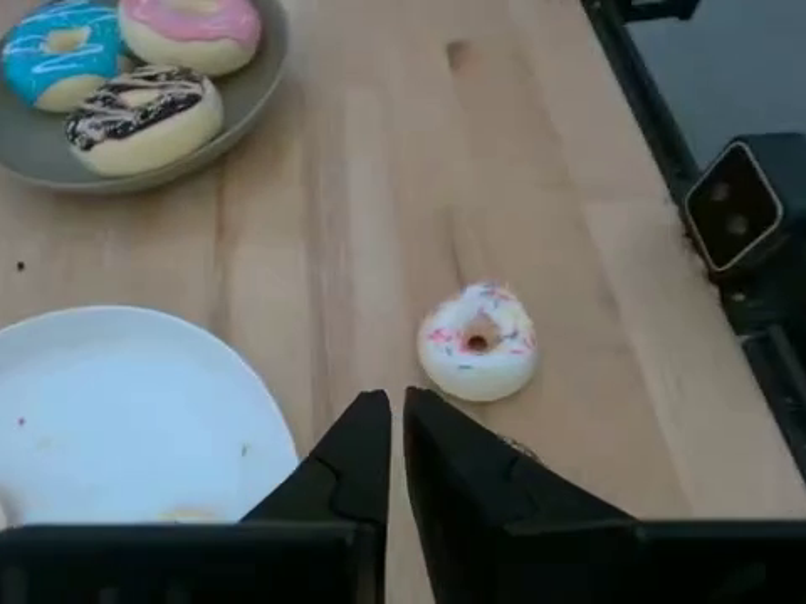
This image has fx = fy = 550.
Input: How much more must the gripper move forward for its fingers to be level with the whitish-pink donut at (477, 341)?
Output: Close to 11.8 cm.
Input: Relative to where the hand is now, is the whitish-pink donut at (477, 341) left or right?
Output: Right, as far as I can tell.
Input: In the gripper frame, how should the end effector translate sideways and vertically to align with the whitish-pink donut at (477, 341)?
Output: You'd move 4.9 cm right and 3.8 cm down.
